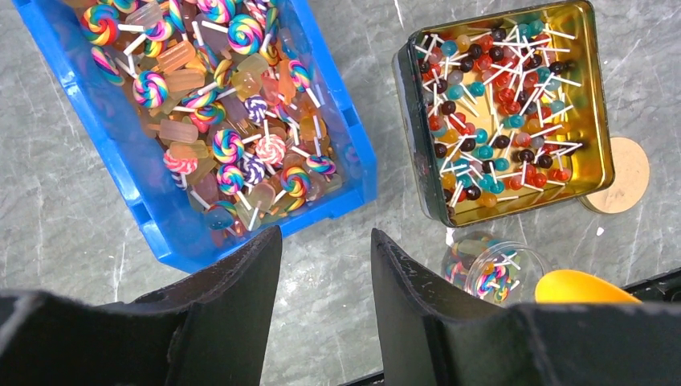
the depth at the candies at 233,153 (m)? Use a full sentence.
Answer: The candies at 233,153 sits 0.280 m from the camera.
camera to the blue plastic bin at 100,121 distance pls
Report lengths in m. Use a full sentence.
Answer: The camera sees the blue plastic bin at 100,121 at a depth of 0.201 m.
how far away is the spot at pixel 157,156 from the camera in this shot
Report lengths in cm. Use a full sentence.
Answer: From the lens, the spot at pixel 157,156 is about 25.8 cm away.
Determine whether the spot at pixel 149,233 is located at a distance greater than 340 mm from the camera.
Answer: No.
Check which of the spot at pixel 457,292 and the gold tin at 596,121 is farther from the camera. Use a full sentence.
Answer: Comparing the spot at pixel 457,292 with the gold tin at 596,121, the object at greater depth is the gold tin at 596,121.
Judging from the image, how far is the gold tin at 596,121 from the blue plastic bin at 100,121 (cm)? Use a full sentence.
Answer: Taking depth into account, the gold tin at 596,121 and the blue plastic bin at 100,121 are 40.3 cm apart.
